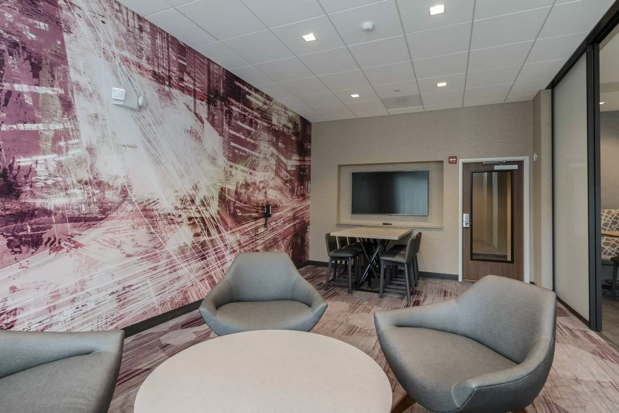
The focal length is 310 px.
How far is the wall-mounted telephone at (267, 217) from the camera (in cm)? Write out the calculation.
Opposite edges: (267, 203), (267, 228)
Real size across the view ≈ 39.8 cm
Apparent size = 228 - 203 = 25 px
Depth = focal length · real size / apparent size = 310 · 39.8 / 25 = 493.5 cm
